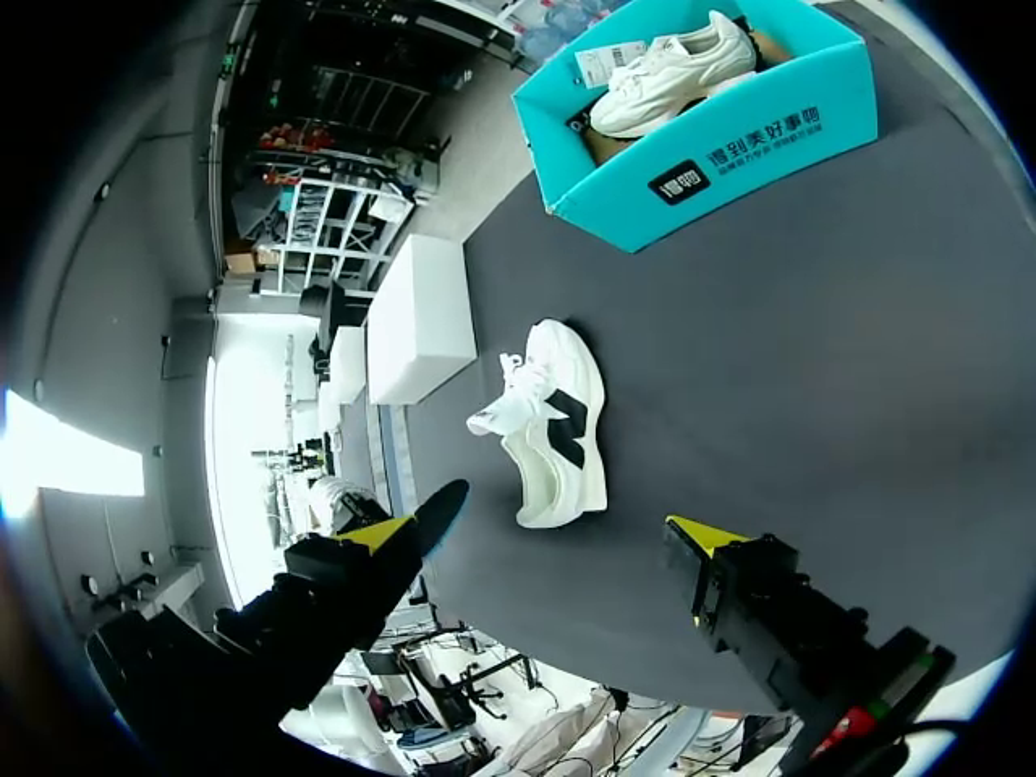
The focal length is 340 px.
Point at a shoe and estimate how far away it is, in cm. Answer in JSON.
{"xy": [544, 413], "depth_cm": 43.0}
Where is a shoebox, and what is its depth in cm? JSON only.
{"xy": [732, 138], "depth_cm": 21.0}
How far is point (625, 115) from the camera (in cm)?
33.8
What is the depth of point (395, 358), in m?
0.696
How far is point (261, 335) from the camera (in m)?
3.468
